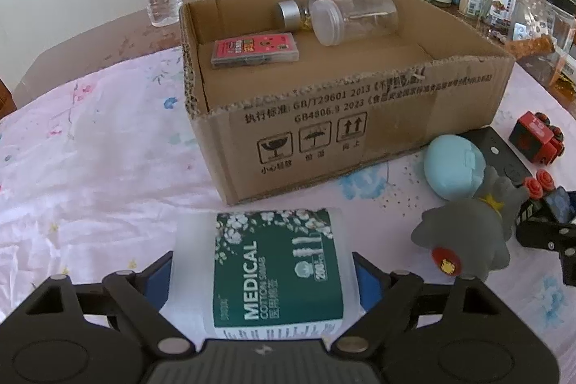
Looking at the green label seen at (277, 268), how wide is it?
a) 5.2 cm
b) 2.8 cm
a)
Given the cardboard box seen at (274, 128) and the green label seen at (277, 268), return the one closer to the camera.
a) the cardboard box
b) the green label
b)
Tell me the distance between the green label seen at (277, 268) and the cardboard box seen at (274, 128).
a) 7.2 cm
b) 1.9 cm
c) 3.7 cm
a)
